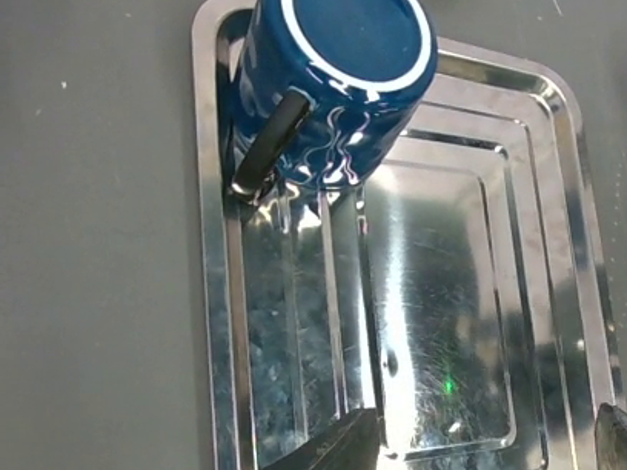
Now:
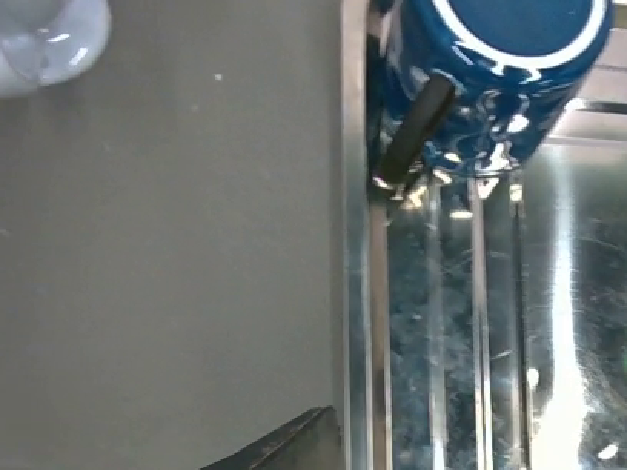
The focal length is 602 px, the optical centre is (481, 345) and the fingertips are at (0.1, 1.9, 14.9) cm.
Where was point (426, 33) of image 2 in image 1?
[282, 55]
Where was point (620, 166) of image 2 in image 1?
[446, 186]
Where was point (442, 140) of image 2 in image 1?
[294, 153]
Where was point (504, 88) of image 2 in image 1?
[351, 106]
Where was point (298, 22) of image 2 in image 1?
[148, 41]
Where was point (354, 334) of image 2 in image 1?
[215, 328]
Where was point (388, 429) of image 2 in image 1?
[251, 416]
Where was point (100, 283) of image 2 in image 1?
out of view
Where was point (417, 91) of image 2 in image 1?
[272, 107]
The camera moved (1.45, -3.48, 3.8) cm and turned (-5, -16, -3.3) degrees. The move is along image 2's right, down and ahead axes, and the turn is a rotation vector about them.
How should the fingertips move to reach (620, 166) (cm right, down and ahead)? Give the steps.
Match in image 1: (446, 186)
Lens distortion: small
With the camera's turn undone = (446, 186) rotated by (5, 16, 3.3) degrees = (629, 126)
Shift in y = 126 - 166 = -40 px
Pixels from centre = 126 - 345 = -219 px
Depth = (focal length * move down - pixels from centre * move ahead) / shift = (602 * (-3.48) - (-219) * 3.8) / (-40) = (-2094.96 - (-832.2)) / (-40) = -1262.76 / (-40) = 31.6 cm
Right of the camera = (x - centre x) * depth / focal length = (620 - 481) * 31.6 / 602 = 7.3 cm
Down from the camera = (y - centre y) * depth / focal length = (166 - 345) * 31.6 / 602 = -9.4 cm
From the fingertips = (right, down, depth) - fingertips = (7.3, -9.4, 31.6) - (0.1, 1.9, 14.9) = (7.2, -11.3, 16.7) cm
Is that point where the fingertips would close? no
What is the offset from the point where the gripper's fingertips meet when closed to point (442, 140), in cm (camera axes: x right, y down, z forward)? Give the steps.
Match in image 1: (294, 153)
Lens distortion: small
With the camera's turn undone = (294, 153) rotated by (5, 16, 3.3) degrees = (477, 97)
Shift in y = 97 - 140 = -43 px
Pixels from centre = 97 - 345 = -248 px
Depth = (focal length * move down - pixels from centre * move ahead) / shift = (602 * (-3.48) - (-248) * 3.8) / (-43) = (-2094.96 - (-942.4)) / (-43) = -1152.56 / (-43) = 26.8 cm
Right of the camera = (x - centre x) * depth / focal length = (442 - 481) * 26.8 / 602 = -1.7 cm
Down from the camera = (y - centre y) * depth / focal length = (140 - 345) * 26.8 / 602 = -9.1 cm
From the fingertips = (right, down, depth) - fingertips = (-1.7, -9.1, 26.8) - (0.1, 1.9, 14.9) = (-1.8, -11.0, 11.9) cm
Is that point where the fingertips would close? no
